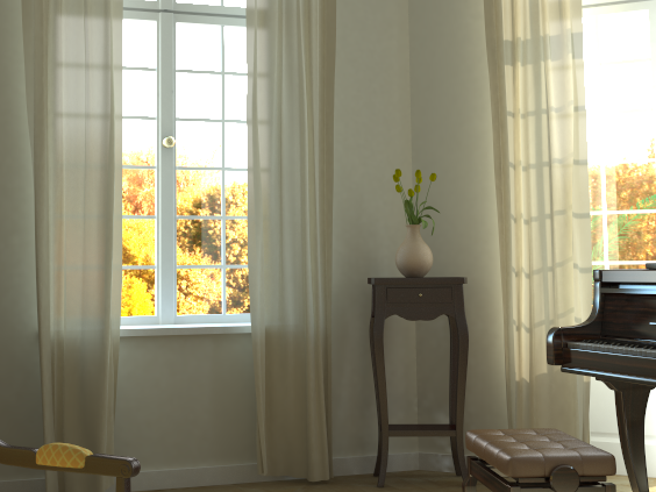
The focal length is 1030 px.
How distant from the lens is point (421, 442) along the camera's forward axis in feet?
20.3

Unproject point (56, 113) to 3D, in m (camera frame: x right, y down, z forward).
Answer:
(-1.41, -0.69, 5.27)

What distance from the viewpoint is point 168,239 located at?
19.5ft

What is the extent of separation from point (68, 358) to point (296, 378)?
126 centimetres

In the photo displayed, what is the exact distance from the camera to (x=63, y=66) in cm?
533

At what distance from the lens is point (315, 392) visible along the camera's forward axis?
5.74 metres

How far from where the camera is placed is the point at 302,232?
5736 millimetres

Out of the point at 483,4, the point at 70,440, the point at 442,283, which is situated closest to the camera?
the point at 70,440

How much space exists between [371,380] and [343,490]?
0.73 meters

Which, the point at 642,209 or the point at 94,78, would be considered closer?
the point at 94,78

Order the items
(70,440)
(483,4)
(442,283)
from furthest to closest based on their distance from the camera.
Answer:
(483,4), (442,283), (70,440)

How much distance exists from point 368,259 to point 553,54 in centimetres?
157

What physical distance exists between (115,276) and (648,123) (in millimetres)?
3128

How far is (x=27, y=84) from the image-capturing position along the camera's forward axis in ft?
17.2

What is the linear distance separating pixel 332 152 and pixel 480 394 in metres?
1.63

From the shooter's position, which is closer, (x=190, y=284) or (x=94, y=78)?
(x=94, y=78)

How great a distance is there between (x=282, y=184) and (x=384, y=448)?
1.54 metres

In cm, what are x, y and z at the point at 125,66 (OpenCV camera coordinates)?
(-118, -104, 590)

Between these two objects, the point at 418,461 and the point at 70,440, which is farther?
the point at 418,461

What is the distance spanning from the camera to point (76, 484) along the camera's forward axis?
5.23 metres

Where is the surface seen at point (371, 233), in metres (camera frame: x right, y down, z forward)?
(0.25, -0.08, 6.11)

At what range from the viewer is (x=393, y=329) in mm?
6145

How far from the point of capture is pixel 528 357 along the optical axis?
18.7 feet
